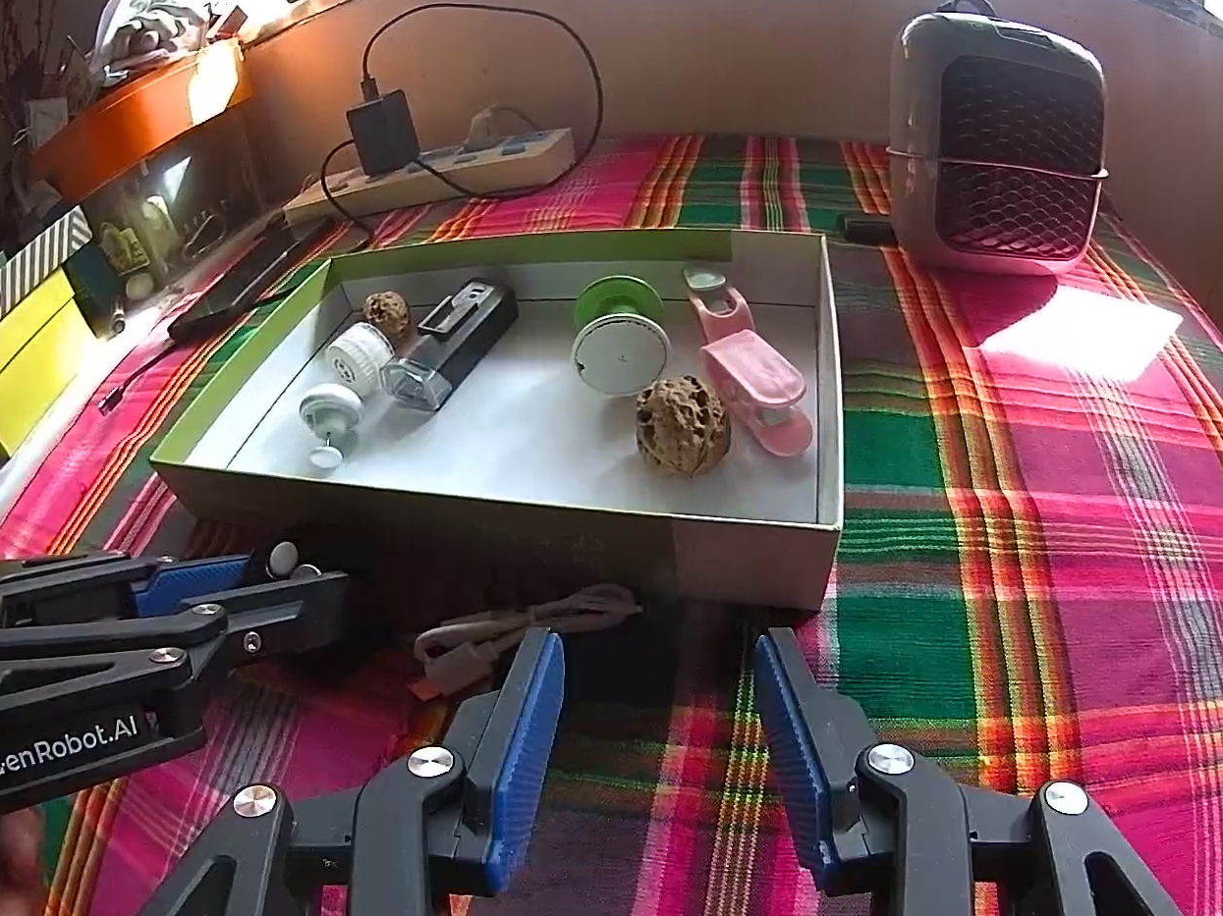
### Pulled directly away from the camera, would the power strip lead the way ahead of the walnut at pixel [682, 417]?
yes

### If the rule is 'grab the power strip unless it is closer to the camera than the walnut', should the power strip be grabbed?
yes

